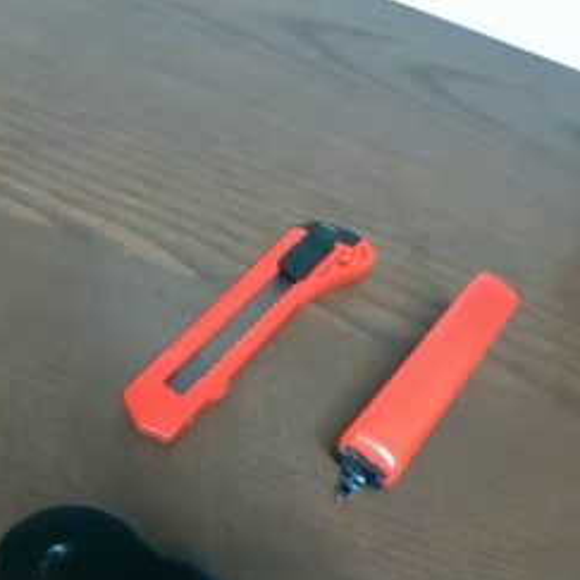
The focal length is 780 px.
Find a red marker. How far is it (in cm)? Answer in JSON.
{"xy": [385, 435], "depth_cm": 25.4}
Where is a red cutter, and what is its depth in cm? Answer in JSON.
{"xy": [321, 256], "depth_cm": 32.6}
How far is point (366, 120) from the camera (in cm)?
44.2
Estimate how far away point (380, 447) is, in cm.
25.2
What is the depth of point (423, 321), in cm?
34.1
